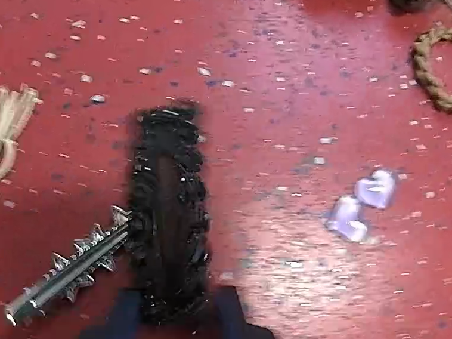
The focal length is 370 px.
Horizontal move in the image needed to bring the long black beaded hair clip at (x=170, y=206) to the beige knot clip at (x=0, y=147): left.
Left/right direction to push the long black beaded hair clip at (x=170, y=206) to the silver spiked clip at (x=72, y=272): left.
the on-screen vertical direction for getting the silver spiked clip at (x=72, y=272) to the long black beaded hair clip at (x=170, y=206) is up
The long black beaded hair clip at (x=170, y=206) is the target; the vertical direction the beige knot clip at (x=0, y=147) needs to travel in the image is down.
